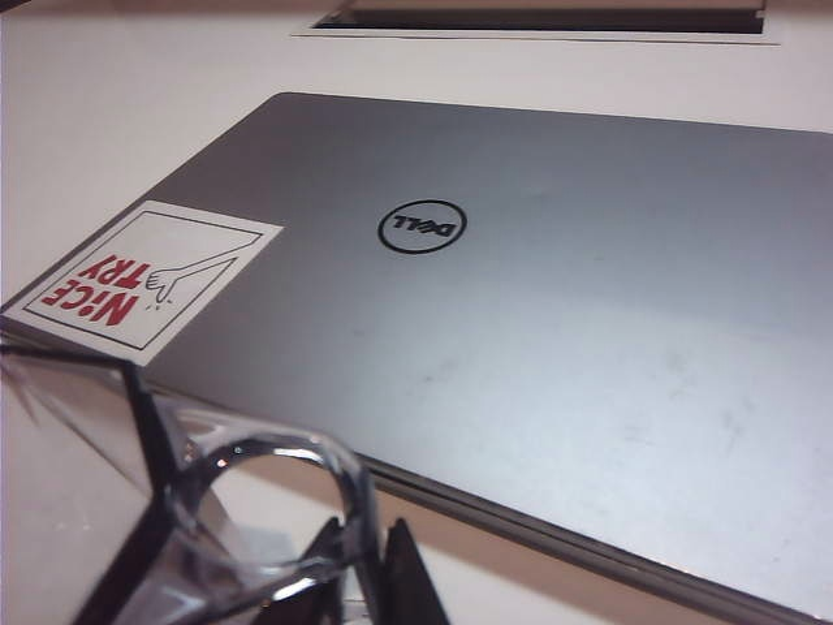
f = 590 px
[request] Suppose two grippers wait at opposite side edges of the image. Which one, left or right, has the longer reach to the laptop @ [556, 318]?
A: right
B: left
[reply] B
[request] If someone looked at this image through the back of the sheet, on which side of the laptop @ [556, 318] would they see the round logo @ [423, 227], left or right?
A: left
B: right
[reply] B
